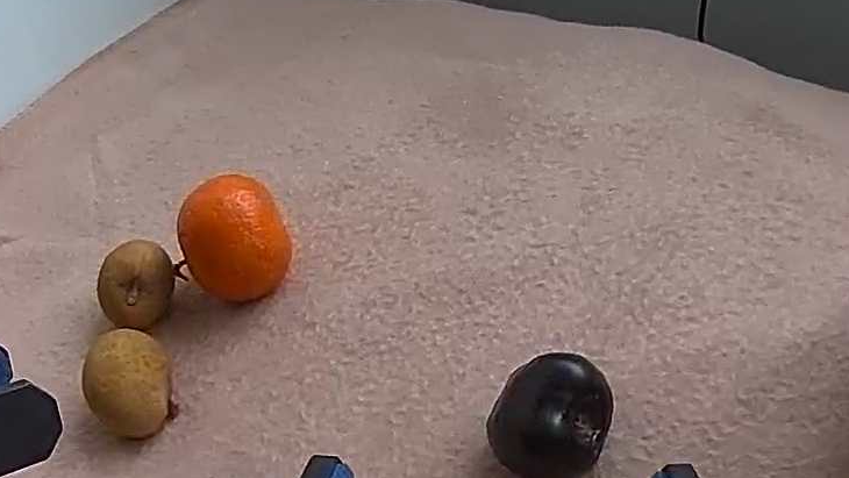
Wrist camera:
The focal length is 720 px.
How wide do my fingers need to spread to hold the dark fruit at (549,420)? Answer in a sentence. Edge to edge, the dark fruit at (549,420) spans 1.0 inches.
